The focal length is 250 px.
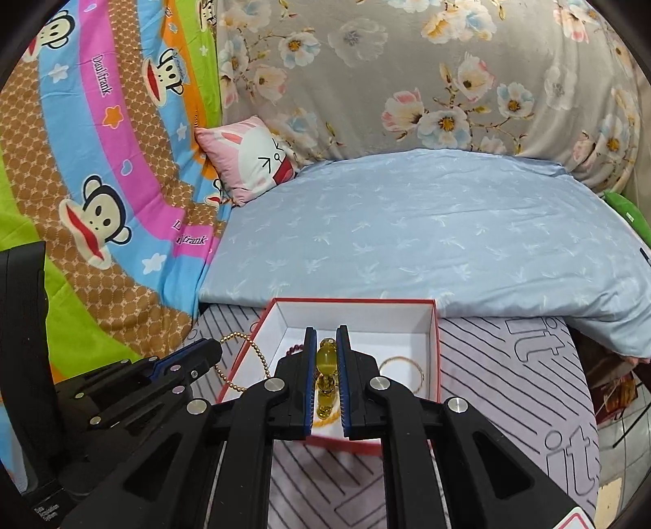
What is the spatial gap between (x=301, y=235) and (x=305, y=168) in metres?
0.60

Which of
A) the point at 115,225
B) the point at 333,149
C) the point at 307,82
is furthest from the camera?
the point at 333,149

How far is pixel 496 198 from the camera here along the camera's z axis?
21.77 inches

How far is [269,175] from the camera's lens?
904 mm

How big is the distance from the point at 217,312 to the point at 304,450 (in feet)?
1.07

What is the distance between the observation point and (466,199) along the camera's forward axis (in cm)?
57.1

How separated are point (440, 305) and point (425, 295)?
2.6cm

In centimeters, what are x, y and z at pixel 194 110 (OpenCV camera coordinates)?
(-47.0, -58.0, 66.5)

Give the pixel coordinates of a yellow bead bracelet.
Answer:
(326,362)

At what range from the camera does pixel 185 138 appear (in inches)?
25.66

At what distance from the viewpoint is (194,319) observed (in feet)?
1.53

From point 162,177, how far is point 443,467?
792 millimetres

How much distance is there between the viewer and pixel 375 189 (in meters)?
0.71

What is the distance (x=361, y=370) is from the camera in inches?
3.44

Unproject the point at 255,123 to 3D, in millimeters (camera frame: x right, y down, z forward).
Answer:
(-306, -647, 913)

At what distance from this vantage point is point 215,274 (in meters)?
0.51

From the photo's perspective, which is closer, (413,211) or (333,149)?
(413,211)

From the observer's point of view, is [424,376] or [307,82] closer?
[424,376]
